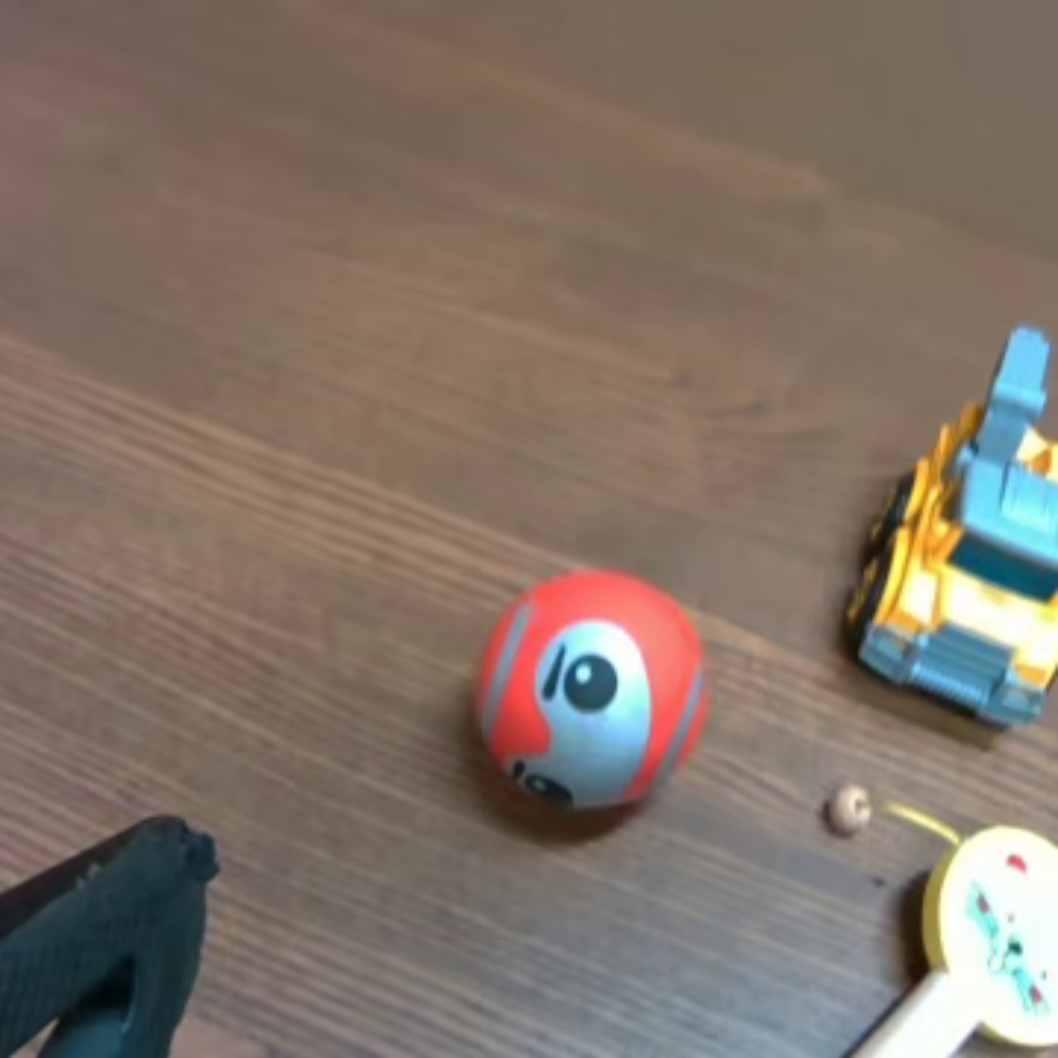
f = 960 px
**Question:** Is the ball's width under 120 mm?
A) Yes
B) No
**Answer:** A)

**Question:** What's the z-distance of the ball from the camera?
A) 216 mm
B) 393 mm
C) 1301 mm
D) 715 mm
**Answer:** A)

